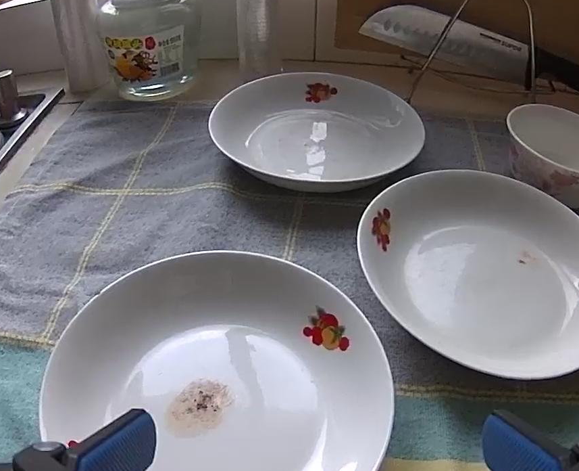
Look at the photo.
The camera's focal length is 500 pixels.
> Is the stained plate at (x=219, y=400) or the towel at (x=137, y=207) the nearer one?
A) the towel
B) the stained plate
B
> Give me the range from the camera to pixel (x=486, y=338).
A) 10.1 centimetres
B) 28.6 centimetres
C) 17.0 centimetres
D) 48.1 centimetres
B
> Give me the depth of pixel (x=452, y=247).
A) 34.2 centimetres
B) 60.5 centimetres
A
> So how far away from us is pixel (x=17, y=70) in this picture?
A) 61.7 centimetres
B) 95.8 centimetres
A
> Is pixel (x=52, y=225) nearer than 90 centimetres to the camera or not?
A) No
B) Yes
B
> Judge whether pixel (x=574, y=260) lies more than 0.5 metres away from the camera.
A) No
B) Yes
A
